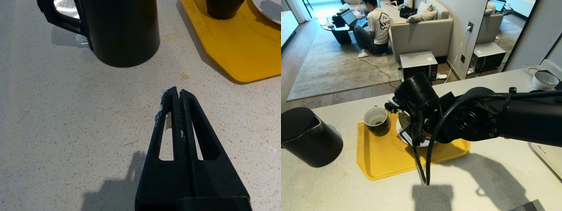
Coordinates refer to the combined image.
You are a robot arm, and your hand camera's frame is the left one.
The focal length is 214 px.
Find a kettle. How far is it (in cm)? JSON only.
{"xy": [119, 22], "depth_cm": 31.4}
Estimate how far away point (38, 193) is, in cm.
28.9
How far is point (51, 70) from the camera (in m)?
0.392
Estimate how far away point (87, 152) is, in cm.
31.6
